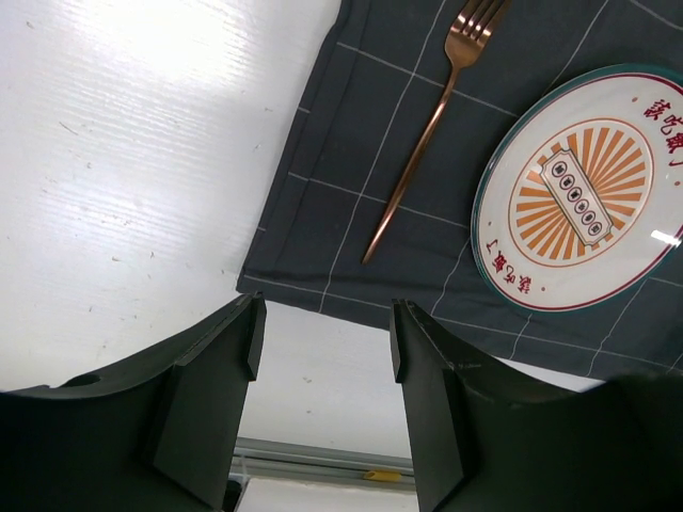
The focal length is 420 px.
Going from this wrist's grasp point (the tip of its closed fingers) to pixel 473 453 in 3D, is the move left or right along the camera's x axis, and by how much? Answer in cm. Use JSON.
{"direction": "right", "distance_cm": 2.6}

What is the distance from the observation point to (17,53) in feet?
0.785

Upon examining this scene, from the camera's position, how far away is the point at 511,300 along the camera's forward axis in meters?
0.350

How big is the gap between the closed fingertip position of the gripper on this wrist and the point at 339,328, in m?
0.217

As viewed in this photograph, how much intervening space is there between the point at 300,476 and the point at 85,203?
337 mm

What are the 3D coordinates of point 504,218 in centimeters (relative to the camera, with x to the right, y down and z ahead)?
(12.8, -3.3, 33.0)

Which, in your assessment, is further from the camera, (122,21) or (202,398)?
(122,21)

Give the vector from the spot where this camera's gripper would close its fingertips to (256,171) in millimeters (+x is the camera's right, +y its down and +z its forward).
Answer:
(-53, -78, 141)

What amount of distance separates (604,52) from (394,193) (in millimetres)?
170

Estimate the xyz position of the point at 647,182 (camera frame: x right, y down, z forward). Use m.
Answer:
(0.249, -0.063, 0.338)

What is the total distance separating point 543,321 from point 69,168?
405 millimetres

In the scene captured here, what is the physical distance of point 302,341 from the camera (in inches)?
14.30

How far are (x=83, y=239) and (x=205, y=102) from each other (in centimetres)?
13.1

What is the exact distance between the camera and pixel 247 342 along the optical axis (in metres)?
0.138

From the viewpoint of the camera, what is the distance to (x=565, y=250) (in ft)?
1.167

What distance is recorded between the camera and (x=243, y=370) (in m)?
0.134

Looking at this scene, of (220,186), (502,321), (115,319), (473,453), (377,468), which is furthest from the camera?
(377,468)

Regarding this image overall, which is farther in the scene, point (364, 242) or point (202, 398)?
point (364, 242)

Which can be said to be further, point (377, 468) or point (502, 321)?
point (377, 468)

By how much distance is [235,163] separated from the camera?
0.286 m

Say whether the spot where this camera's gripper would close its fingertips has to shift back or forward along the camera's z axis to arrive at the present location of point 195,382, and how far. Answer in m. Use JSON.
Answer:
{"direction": "back", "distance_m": 0.057}

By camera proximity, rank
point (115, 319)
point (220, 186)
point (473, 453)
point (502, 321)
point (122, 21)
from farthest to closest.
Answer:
1. point (502, 321)
2. point (115, 319)
3. point (220, 186)
4. point (122, 21)
5. point (473, 453)

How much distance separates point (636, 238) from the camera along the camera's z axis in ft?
1.175

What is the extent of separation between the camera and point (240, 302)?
139mm

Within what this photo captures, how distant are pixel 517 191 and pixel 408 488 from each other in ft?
1.167

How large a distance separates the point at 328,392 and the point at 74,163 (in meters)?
0.277

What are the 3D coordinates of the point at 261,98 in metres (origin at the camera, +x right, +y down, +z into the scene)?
(-0.051, -0.104, 0.270)
